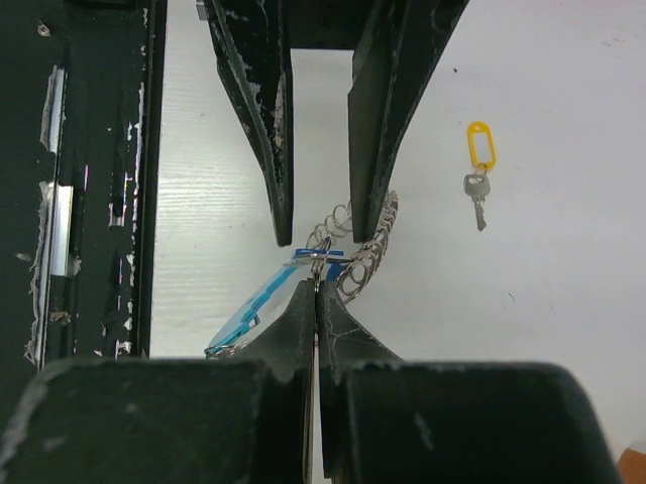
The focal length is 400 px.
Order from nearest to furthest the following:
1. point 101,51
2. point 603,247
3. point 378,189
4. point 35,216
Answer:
1. point 378,189
2. point 35,216
3. point 101,51
4. point 603,247

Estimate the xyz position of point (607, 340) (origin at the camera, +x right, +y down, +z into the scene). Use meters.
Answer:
(0.263, 0.090, 0.361)

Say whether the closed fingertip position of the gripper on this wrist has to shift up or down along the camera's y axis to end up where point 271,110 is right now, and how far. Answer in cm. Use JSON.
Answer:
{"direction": "up", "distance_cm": 5.4}

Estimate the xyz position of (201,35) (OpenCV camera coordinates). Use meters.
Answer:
(-0.106, -0.181, 0.340)

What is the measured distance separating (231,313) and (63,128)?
0.197 metres

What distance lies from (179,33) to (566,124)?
0.377 metres

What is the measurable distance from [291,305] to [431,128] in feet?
0.977

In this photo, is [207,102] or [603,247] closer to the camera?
[207,102]

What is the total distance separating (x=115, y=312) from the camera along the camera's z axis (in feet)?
0.969

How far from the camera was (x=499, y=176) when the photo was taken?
0.368 m

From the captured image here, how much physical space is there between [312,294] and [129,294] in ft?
0.743

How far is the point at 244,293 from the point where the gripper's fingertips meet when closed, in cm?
17.7

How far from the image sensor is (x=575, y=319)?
14.15 inches

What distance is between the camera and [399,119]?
0.386ft

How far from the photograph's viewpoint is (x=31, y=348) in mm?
279

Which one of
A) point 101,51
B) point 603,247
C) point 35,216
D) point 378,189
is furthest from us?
point 603,247

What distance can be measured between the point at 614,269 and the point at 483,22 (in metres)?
0.274

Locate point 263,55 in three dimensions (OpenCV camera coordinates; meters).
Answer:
(-0.015, -0.049, 0.103)

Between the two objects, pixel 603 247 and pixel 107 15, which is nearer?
pixel 107 15

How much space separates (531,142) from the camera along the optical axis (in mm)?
380

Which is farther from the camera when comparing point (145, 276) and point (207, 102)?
point (207, 102)

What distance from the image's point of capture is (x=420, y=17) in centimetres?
10.1

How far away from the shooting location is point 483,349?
1.117 feet

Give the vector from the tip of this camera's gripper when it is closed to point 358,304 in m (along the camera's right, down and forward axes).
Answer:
(0.032, 0.034, 0.178)

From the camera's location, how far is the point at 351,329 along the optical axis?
9.6 centimetres

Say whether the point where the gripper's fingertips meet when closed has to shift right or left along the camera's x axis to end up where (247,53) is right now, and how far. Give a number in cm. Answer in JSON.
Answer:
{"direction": "left", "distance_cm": 1.8}

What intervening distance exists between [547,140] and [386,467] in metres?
0.431
